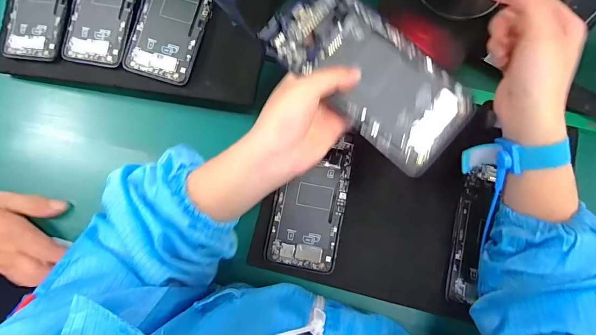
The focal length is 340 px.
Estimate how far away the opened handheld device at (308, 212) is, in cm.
38.2
